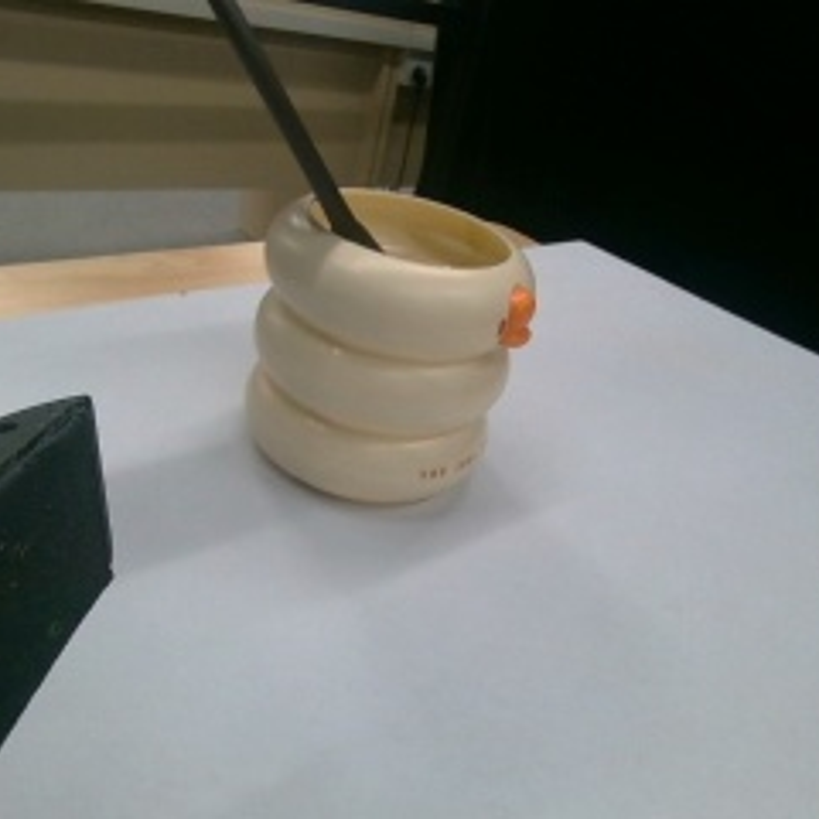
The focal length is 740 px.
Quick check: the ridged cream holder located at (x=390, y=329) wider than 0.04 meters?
yes
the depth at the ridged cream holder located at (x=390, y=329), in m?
0.25 meters
